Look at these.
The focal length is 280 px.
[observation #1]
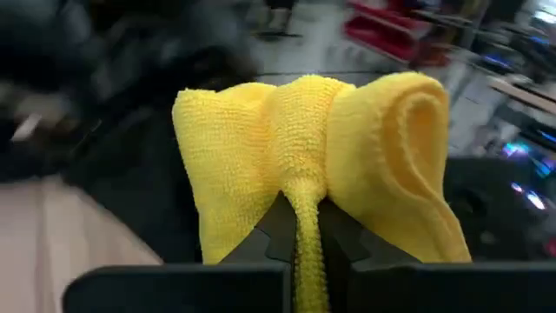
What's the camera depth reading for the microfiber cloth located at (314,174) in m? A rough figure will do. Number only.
0.09
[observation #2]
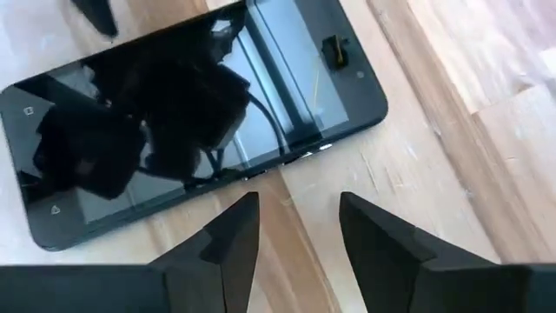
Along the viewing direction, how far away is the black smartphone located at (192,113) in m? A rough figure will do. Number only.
0.12
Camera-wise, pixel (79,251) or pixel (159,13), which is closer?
pixel (79,251)
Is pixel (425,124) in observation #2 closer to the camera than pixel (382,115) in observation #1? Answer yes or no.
no
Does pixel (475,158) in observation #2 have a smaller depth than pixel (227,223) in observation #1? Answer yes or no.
no
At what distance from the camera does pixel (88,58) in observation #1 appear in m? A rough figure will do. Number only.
0.12
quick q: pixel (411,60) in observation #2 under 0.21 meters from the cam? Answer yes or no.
yes
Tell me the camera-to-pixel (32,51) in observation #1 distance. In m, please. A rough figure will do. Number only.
0.11
